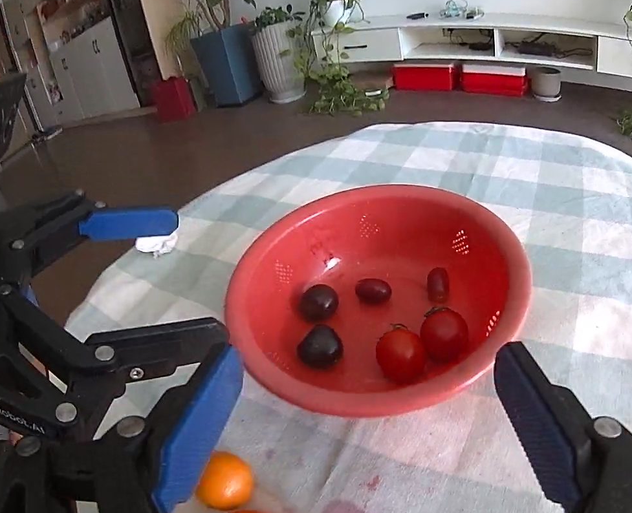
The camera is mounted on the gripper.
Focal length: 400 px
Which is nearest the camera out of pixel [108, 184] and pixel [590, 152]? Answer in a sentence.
In this photo, of pixel [108, 184] and pixel [590, 152], the one closer to the camera is pixel [590, 152].
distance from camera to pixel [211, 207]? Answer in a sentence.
The depth of pixel [211, 207] is 0.477 meters.
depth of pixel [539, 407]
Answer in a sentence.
The distance from the camera to pixel [539, 407] is 0.072 meters.
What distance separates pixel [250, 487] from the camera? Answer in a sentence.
The distance from the camera to pixel [250, 487] is 0.194 meters.
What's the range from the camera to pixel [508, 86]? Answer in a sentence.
From where the picture was taken, pixel [508, 86] is about 1.735 meters away.
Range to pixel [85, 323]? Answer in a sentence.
Relative to the camera, pixel [85, 323] sits at a depth of 0.356 meters.
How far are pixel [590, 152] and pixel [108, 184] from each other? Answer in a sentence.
The estimated distance from pixel [108, 184] to pixel [590, 152] is 2.343 meters.
